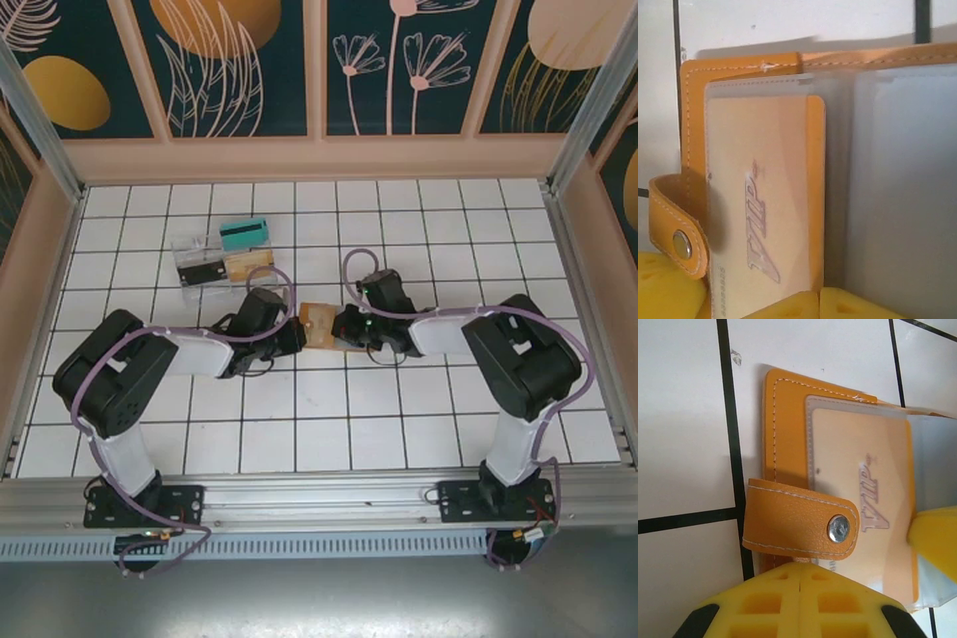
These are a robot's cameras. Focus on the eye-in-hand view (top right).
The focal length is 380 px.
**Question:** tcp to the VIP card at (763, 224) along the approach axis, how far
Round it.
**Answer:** 2 centimeters

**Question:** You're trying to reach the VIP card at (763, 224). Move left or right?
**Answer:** Left

